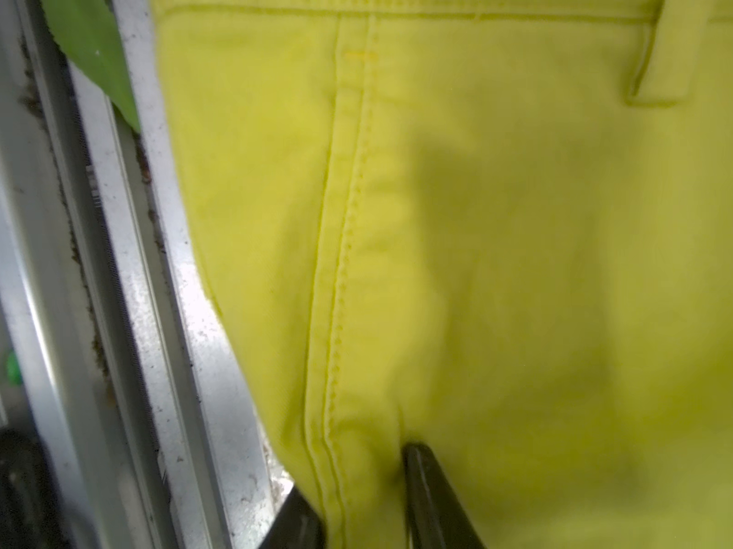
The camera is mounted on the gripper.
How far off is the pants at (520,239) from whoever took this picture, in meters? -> 0.086 m.
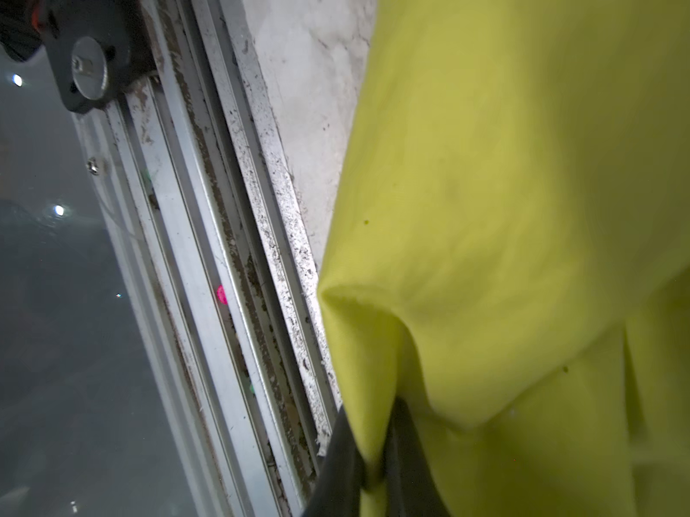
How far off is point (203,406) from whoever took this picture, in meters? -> 0.200 m.
